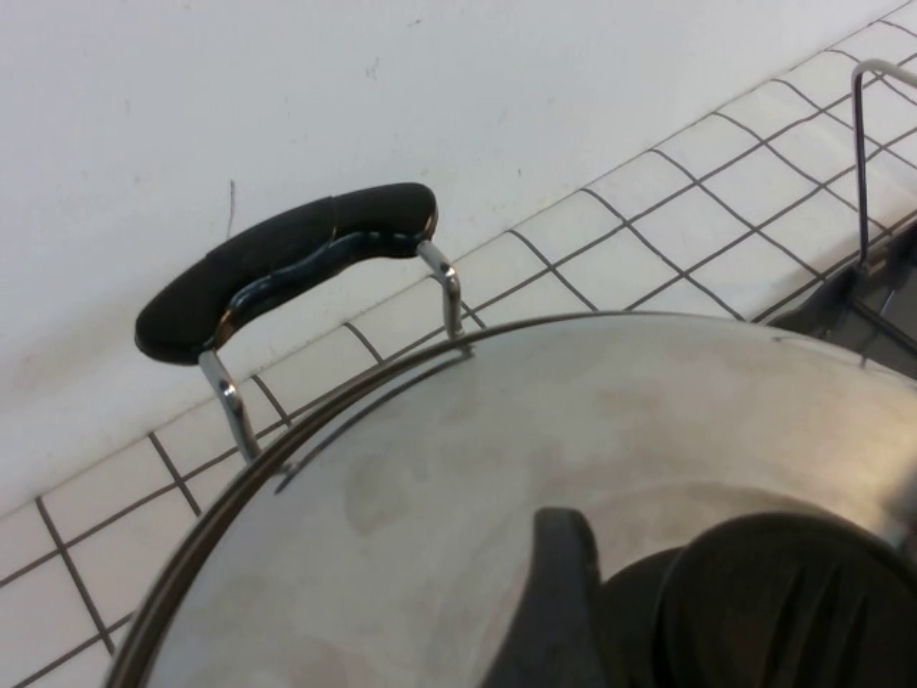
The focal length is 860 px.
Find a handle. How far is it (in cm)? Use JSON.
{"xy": [288, 254], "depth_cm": 23.6}
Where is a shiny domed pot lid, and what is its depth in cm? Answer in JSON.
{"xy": [434, 566], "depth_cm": 15.4}
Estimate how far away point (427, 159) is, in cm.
40.1
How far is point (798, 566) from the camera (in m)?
0.094
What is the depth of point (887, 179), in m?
0.480
